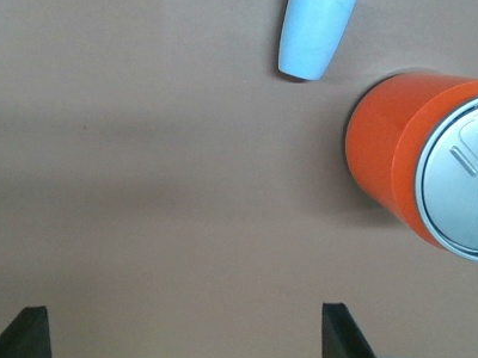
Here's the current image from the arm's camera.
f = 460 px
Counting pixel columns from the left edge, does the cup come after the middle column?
Yes.
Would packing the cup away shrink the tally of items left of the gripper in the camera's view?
No.
